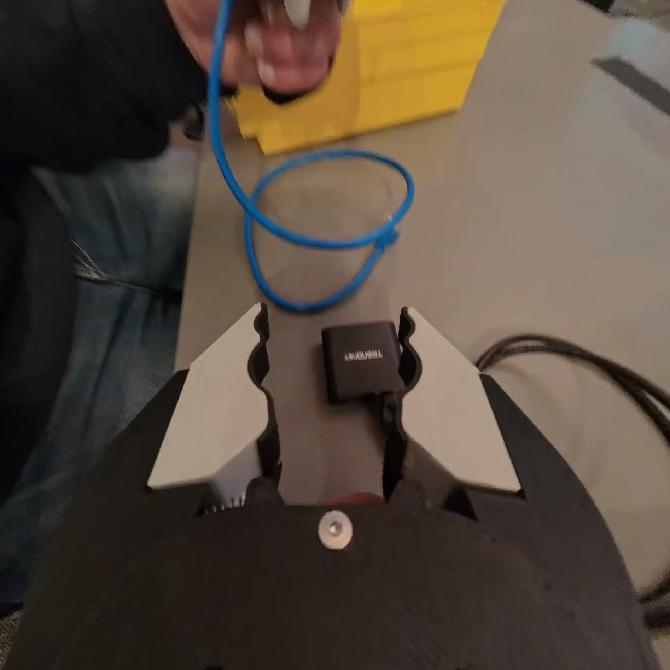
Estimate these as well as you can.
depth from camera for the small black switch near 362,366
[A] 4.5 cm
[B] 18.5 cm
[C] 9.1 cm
B
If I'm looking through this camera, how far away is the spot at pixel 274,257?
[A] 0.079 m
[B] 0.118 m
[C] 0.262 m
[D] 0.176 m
C
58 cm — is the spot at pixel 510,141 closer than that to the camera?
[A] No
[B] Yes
B
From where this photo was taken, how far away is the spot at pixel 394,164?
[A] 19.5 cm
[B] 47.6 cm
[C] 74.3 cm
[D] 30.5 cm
D
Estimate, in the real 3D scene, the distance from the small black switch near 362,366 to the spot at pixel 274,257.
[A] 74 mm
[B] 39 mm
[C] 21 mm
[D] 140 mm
D
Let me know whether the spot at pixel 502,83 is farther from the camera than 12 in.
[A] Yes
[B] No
A
